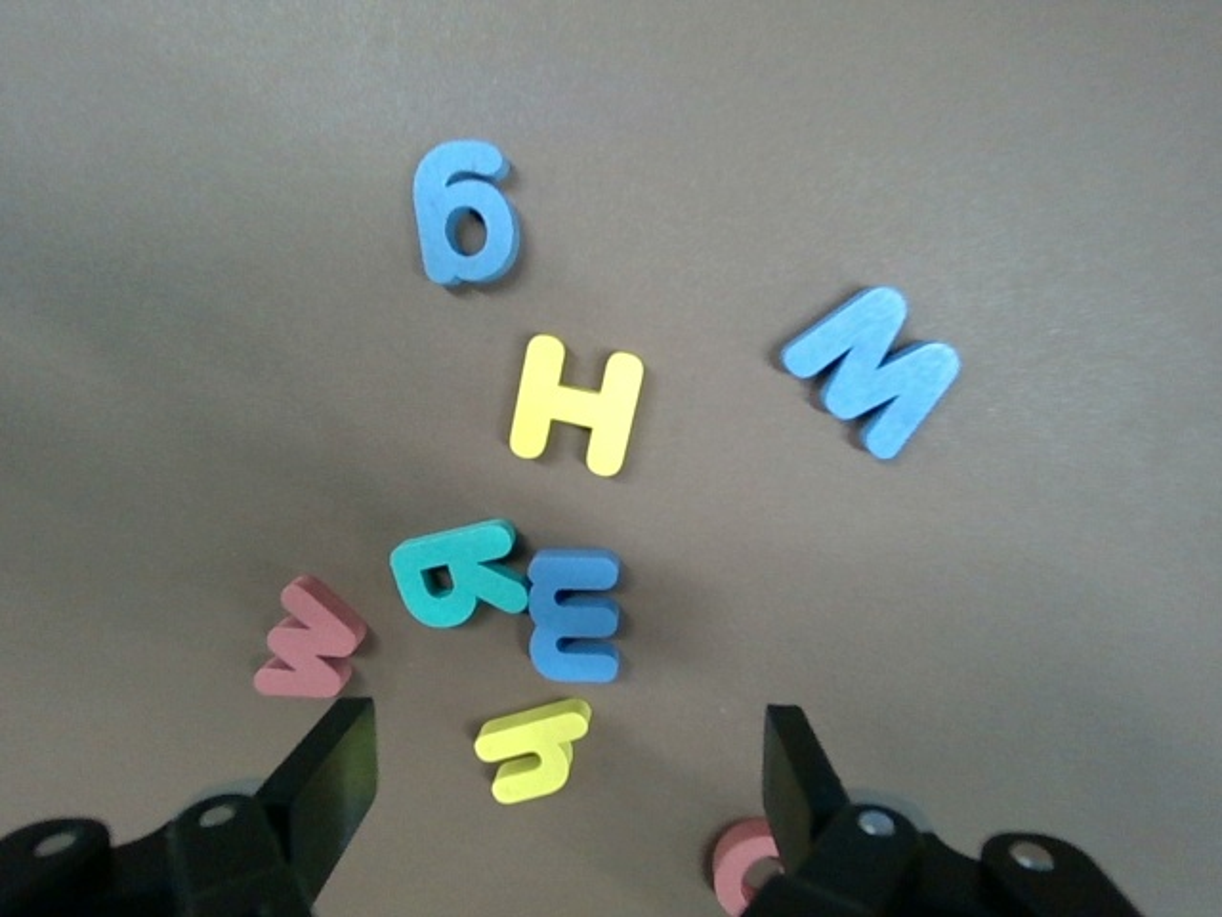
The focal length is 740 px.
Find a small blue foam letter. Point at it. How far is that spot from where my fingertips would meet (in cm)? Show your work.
Where the fingertips would meet: at (570, 746), depth ≈ 16.4 cm
Small blue foam letter: at (461, 172), depth ≈ 17.9 cm
Forward = object depth - fingertip depth = 17.9 - 16.4 = 1.5 cm
Right of the fingertips ≈ -2.7 cm
Down from the fingertips ≈ -13.3 cm
Total distance = sqrt(forward^2 + right^2 + down^2) = sqrt(1.5^2 + (-2.7)^2 + (-13.3)^2) = 13.7 cm
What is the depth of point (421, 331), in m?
0.194
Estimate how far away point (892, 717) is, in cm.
21.0
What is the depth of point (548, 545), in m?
0.205
